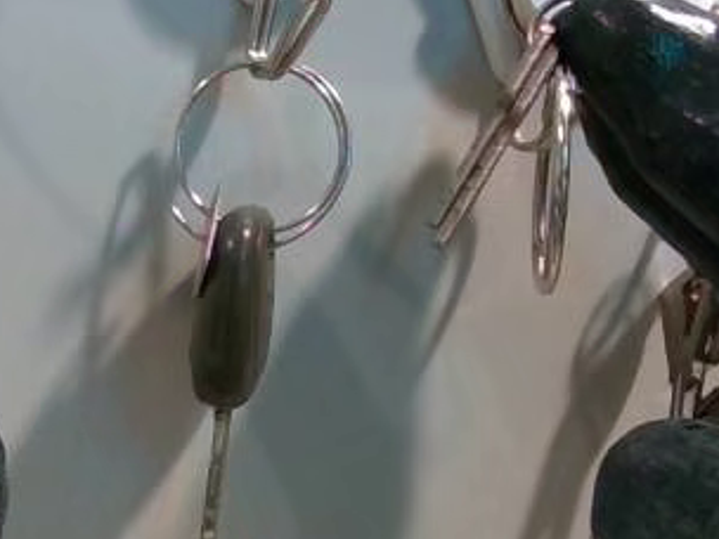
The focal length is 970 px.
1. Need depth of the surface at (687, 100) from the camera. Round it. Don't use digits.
seventeen centimetres
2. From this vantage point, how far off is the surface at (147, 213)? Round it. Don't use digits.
seventeen centimetres
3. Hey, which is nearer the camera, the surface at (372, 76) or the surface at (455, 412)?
the surface at (372, 76)
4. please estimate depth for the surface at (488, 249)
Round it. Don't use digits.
twenty-one centimetres
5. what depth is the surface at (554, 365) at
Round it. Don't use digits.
twenty-three centimetres
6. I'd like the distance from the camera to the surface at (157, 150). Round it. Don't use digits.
sixteen centimetres
